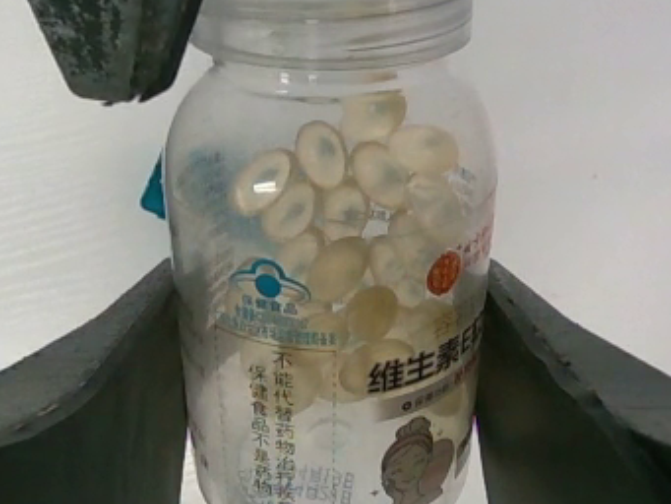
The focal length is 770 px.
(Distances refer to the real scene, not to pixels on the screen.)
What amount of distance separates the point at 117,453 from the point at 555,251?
0.400 metres

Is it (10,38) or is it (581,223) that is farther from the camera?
(581,223)

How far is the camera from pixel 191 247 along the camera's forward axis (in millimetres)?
107

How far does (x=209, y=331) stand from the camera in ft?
0.366

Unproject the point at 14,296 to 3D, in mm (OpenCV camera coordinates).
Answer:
(-168, 23, 407)

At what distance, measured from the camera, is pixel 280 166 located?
0.096 m

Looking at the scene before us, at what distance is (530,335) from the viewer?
0.105m

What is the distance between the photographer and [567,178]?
1.508 ft

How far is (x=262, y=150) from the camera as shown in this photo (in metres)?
0.096

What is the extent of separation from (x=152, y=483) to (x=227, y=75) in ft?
0.187

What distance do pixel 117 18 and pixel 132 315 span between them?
51mm

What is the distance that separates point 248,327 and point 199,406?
0.078 ft

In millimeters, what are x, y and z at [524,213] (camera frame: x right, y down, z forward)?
(112, -23, 456)

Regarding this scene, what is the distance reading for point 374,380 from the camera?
0.109m

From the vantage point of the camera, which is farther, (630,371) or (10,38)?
(10,38)

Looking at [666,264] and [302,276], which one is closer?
[302,276]

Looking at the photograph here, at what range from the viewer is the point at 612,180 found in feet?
1.525
